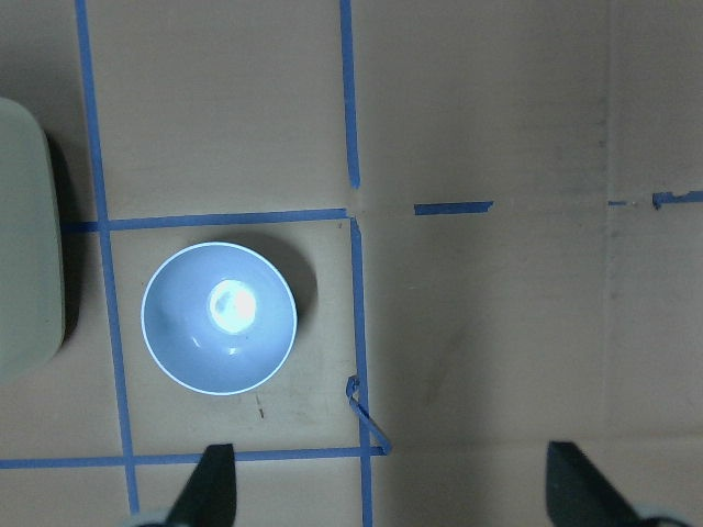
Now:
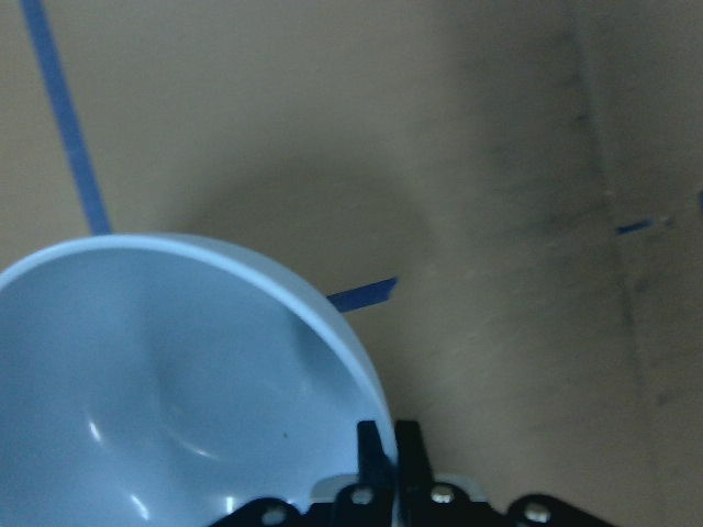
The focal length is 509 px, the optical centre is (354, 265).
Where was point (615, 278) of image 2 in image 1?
[602, 227]
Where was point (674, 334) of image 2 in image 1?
[626, 263]
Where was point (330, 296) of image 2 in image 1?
[457, 204]
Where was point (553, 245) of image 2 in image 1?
[574, 203]
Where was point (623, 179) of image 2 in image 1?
[617, 177]
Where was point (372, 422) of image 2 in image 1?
on the gripper
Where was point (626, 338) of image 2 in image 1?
[601, 259]
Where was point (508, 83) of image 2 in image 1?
[570, 118]
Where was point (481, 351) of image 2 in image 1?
[526, 249]
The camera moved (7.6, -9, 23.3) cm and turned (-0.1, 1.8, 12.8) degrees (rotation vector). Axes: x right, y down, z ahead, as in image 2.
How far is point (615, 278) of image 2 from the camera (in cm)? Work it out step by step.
In image 1: (602, 227)
Lens distortion: small
Corrected for the turn = (602, 227) rotated by (0.1, -1.8, -12.8) degrees = (568, 175)
Parallax in y = 175 - 278 = -103 px
Pixels from centre = 175 - 265 = -90 px
Depth = (focal length · move down - pixels from centre · move ahead) / parallax = (509 · (-9) - (-90) · 23.3) / (-103) = (-4581 - (-2097)) / (-103) = -2484 / (-103) = 24.1 cm
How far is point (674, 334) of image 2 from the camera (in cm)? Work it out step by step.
In image 1: (626, 263)
Lens distortion: small
Corrected for the turn = (626, 263) rotated by (0.1, -1.8, -12.8) degrees = (599, 205)
Parallax in y = 205 - 334 = -129 px
Pixels from centre = 205 - 265 = -60 px
Depth = (focal length · move down - pixels from centre · move ahead) / parallax = (509 · (-9) - (-60) · 23.3) / (-129) = (-4581 - (-1398)) / (-129) = -3183 / (-129) = 24.7 cm
